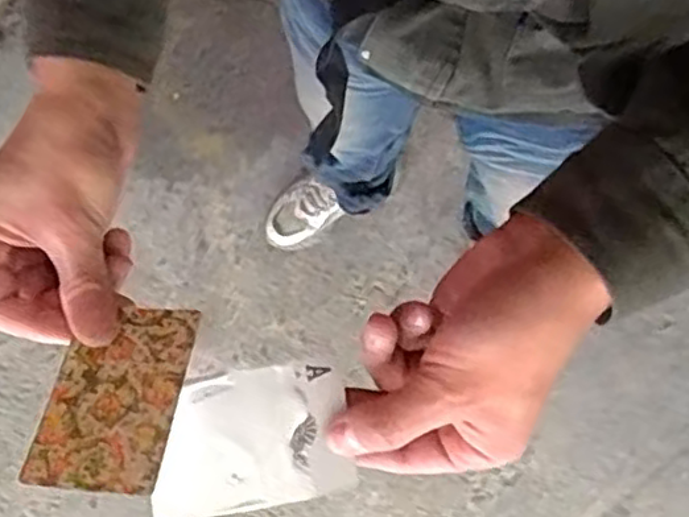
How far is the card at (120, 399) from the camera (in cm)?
33.8
